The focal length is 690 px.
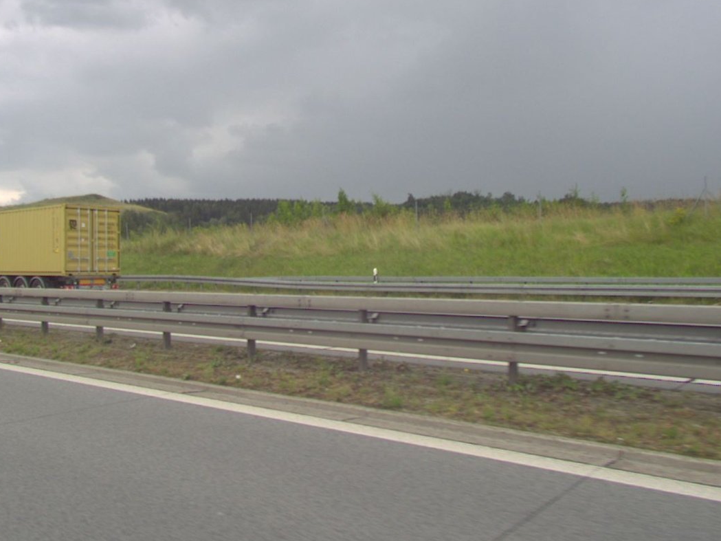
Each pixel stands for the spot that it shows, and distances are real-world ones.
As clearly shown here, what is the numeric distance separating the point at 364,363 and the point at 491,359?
2212 millimetres

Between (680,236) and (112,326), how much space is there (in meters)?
19.7

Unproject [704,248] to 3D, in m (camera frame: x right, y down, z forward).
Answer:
(10.89, -0.69, 23.20)

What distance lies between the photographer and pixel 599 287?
21913mm

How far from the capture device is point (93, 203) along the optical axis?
22902 millimetres

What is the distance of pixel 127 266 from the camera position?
2389cm

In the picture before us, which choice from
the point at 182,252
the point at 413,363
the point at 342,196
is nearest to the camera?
the point at 413,363

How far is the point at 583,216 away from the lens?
91.4 ft

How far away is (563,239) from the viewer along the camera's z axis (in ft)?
86.8

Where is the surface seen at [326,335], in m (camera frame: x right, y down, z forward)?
(-0.46, 0.80, 8.76)

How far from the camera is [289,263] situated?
32701 millimetres

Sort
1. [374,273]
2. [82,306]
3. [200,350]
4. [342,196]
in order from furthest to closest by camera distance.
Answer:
[342,196], [374,273], [82,306], [200,350]

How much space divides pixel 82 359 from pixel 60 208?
15.2m

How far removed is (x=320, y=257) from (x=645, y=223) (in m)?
13.8

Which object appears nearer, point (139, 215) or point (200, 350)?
point (200, 350)

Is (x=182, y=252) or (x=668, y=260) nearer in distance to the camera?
(x=668, y=260)

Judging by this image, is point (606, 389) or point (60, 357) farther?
point (60, 357)

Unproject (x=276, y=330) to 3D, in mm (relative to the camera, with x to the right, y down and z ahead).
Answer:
(-1160, 795, 9289)

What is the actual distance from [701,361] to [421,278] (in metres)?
19.5

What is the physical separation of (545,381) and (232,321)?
4369 mm

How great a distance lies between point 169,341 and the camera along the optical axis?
1178 cm

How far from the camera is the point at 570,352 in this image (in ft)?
23.0

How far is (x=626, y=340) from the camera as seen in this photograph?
6.66 metres
